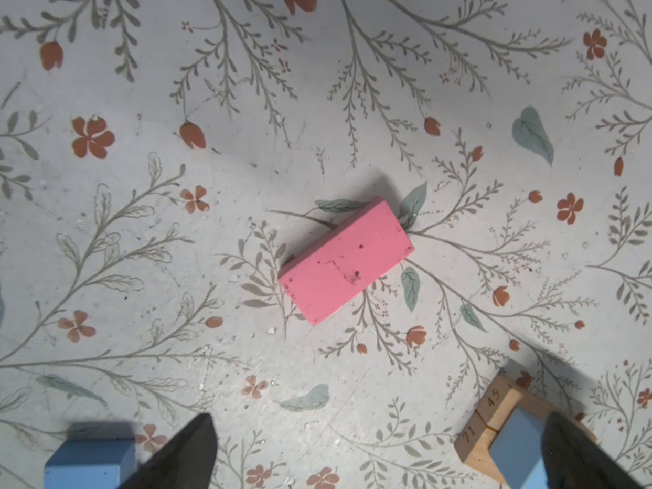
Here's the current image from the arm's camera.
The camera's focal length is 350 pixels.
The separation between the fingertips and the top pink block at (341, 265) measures 8.1cm.
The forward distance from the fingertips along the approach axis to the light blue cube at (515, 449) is 5.6cm.
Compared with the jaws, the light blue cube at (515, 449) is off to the right.
